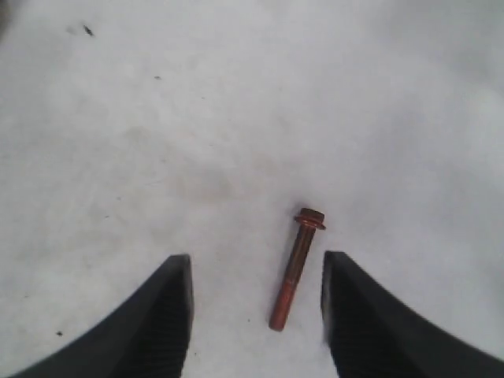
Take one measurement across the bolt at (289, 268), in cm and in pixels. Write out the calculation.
Real size ≈ 7.5 cm
Edge pixels: (268, 321), (314, 210)
Size in pixels = √((314 − 268)² + (321 − 210)²) = 120 px
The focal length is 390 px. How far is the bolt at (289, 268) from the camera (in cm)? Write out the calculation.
Distance = focal length × real size ÷ size in pixels = 390 × 7.5 ÷ 120 = 24.4 cm
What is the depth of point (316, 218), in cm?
25.3
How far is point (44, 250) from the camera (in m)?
0.214
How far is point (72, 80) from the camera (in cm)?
23.9
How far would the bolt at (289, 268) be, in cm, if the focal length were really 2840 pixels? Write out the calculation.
Distance = focal length × real size ÷ size in pixels = 2840 × 7.5 ÷ 120 = 177.5 cm
